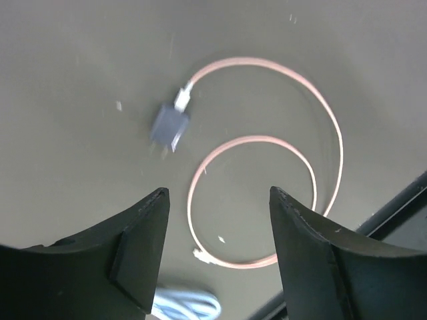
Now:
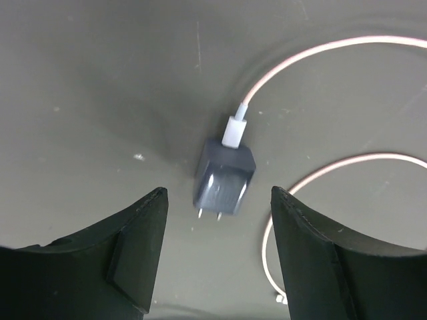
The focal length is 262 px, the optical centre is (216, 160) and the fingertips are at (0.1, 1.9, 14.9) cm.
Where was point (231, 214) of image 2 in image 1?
[171, 148]
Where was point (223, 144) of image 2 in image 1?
[174, 106]
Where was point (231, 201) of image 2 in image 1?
[172, 139]
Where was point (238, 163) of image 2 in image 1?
[181, 122]
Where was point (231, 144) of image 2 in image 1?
[179, 108]
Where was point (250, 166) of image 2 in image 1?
[188, 126]
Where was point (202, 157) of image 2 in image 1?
[158, 114]
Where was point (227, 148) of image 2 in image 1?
[176, 111]
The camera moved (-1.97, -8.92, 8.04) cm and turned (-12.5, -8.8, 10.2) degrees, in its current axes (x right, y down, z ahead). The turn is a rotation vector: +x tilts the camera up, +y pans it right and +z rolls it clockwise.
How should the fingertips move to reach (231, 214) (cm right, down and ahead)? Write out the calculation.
In image 1: (171, 148)
Lens distortion: small
With the camera's turn undone = (171, 148) rotated by (12.5, 8.8, -10.2) degrees = (204, 95)
Shift in y = 95 − 214 = -119 px
Pixels from centre = 95 − 160 = -65 px
Depth = (focal length × move down − pixels from centre × move ahead) ÷ shift = (262 × (-8.92) − (-65) × 8.04) ÷ (-119) = (-2337.04 − (-522.6)) ÷ (-119) = -1814.44 ÷ (-119) = 15.2 cm
Right of the camera = (x − centre x) × depth ÷ focal length = (231 − 216) × 15.2 ÷ 262 = 0.9 cm
Down from the camera = (y − centre y) × depth ÷ focal length = (214 − 160) × 15.2 ÷ 262 = 3.1 cm
From the fingertips = (right, down, depth) − fingertips = (0.9, 3.1, 15.2) − (0.1, 1.9, 14.9) = (0.8, 1.2, 0.3) cm
Would closing now pinch that exact spot? maybe
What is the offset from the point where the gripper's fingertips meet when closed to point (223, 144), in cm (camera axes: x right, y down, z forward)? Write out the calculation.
In image 1: (174, 106)
Lens distortion: small
With the camera's turn undone = (174, 106) rotated by (12.5, 8.8, -10.2) degrees = (198, 50)
Shift in y = 50 − 144 = -94 px
Pixels from centre = 50 − 160 = -110 px
Depth = (focal length × move down − pixels from centre × move ahead) ÷ shift = (262 × (-8.92) − (-110) × 8.04) ÷ (-94) = (-2337.04 − (-884.4)) ÷ (-94) = -1452.64 ÷ (-94) = 15.5 cm
Right of the camera = (x − centre x) × depth ÷ focal length = (223 − 216) × 15.5 ÷ 262 = 0.4 cm
Down from the camera = (y − centre y) × depth ÷ focal length = (144 − 160) × 15.5 ÷ 262 = -0.9 cm
From the fingertips = (right, down, depth) − fingertips = (0.4, -0.9, 15.5) − (0.1, 1.9, 14.9) = (0.3, -2.8, 0.6) cm
Would closing now pinch that exact spot? no
